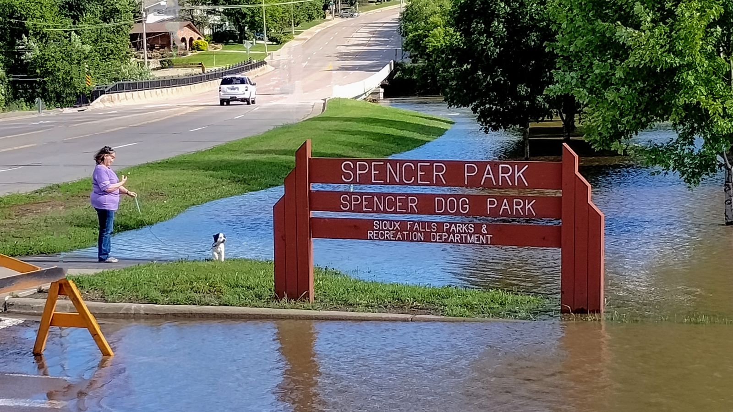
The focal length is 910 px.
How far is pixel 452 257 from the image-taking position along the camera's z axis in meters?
12.1

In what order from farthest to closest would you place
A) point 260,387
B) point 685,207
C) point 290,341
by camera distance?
point 685,207 > point 290,341 > point 260,387

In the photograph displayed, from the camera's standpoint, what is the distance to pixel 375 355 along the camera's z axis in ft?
23.3

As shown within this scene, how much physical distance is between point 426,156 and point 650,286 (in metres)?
16.9

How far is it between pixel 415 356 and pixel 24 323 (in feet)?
12.4

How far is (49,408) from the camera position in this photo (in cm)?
599

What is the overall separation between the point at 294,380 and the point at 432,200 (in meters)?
2.41

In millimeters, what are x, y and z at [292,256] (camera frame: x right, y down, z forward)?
(-705, 480, 8695)

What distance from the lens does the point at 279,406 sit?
5961 mm

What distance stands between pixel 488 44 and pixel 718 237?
12.2 meters

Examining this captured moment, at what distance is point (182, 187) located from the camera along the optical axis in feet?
60.4

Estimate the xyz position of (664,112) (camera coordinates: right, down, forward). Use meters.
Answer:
(4.35, -1.36, 13.32)

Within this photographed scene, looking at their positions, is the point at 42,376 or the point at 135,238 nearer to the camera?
the point at 42,376

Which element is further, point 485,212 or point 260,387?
point 485,212

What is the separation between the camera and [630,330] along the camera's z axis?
7.63 m

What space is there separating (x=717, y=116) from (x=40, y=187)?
13.2 metres

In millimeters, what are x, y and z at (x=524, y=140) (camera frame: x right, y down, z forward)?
(4561, -1901, 26312)

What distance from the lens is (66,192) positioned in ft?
58.0

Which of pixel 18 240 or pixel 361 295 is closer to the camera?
pixel 361 295

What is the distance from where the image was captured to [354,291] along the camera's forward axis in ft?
30.0

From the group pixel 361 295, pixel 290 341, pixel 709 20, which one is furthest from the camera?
pixel 709 20

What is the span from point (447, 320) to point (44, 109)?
61.0 meters

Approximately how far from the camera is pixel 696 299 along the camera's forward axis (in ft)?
29.8
